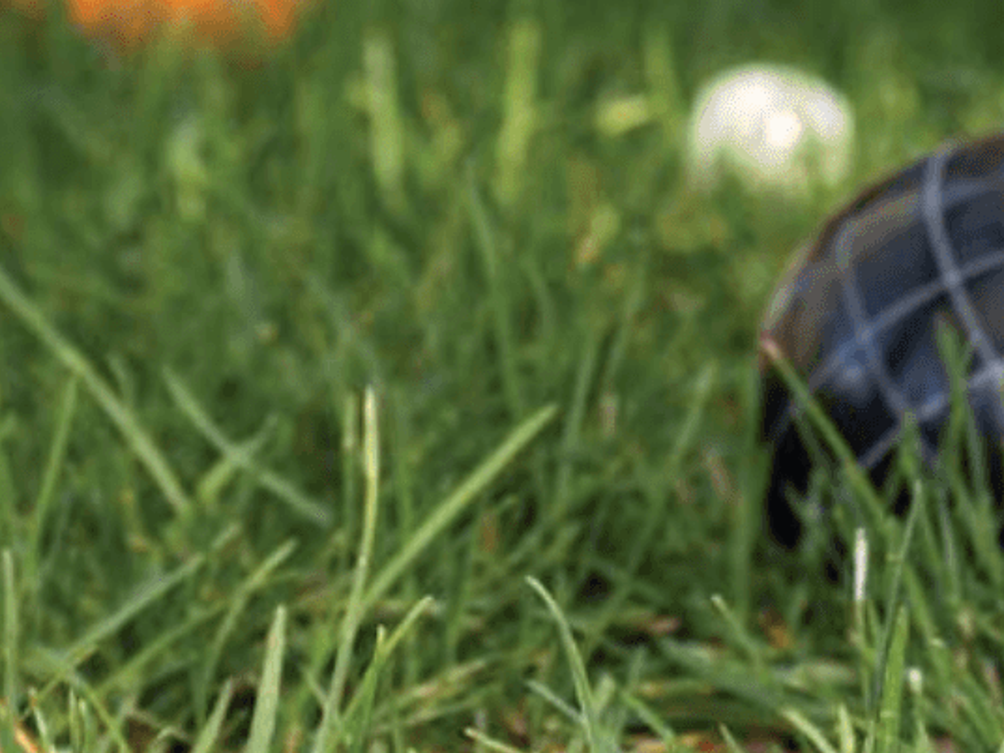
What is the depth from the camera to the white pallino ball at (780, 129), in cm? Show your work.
Opposite edges: (686, 134), (854, 133)
Physical size parallel to the image plane ≈ 12.1 cm
Apparent size = √((854 - 686)² + (134 - 133)²) = 168 px
Focal length ≈ 3500 px
Distance = focal length · physical size / apparent size = 3500 · 12.1 / 168 = 252.1 cm
